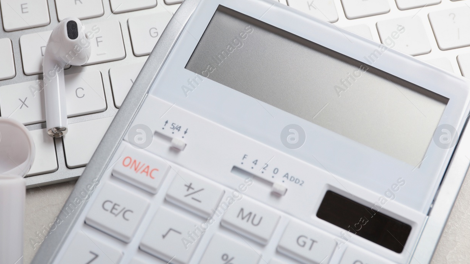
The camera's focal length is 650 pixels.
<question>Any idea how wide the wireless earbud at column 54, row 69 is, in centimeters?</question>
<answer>1.5 cm.</answer>
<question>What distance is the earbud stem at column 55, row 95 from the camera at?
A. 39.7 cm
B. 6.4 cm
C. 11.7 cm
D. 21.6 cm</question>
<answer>D</answer>
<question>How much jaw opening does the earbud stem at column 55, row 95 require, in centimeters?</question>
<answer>0.7 cm.</answer>
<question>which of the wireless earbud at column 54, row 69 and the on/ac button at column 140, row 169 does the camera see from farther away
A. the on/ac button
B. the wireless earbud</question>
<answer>B</answer>
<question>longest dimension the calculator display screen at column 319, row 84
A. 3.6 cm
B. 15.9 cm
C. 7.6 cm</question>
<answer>C</answer>
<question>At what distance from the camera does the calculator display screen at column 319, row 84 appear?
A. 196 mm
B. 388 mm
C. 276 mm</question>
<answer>A</answer>
